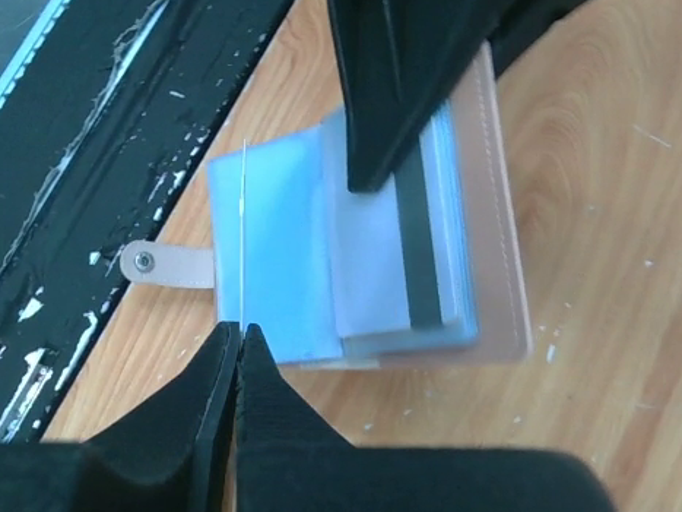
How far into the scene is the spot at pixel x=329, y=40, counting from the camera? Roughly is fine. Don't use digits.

fourteen inches

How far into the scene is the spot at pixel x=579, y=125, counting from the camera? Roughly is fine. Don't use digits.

fourteen inches

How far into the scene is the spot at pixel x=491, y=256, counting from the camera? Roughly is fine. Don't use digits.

eight inches

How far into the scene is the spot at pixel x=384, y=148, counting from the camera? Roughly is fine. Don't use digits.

nine inches

